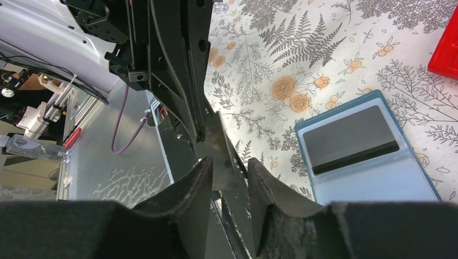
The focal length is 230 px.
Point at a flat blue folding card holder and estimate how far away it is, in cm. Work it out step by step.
Pixel: (372, 183)
Endpoints: (312, 186), (408, 144)
Apparent size = √((408 − 312)² + (186 − 144)²) = 105 px
Real size ≈ 10.0 cm
Distance from the camera = focal length × real size ÷ apparent size = 230 × 10.0 ÷ 105 = 21.9 cm
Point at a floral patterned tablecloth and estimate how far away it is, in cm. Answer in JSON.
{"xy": [281, 53], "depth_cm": 37.2}
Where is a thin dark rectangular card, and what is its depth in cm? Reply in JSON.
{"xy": [220, 143], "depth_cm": 16.6}
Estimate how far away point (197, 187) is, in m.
0.091
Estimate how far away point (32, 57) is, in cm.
61.4
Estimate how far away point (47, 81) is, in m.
1.090
